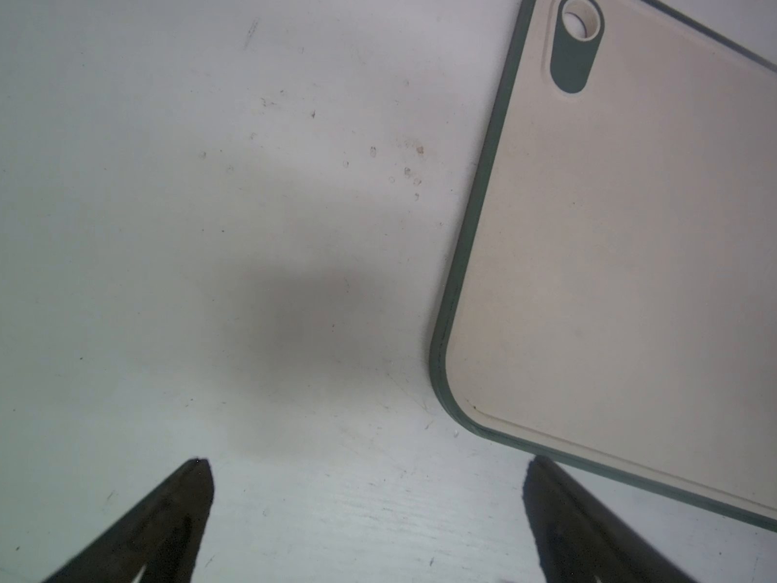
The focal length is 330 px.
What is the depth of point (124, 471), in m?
0.147
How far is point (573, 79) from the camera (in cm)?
20.1
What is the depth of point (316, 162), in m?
0.175
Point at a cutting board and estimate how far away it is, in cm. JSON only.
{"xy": [635, 349], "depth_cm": 19.0}
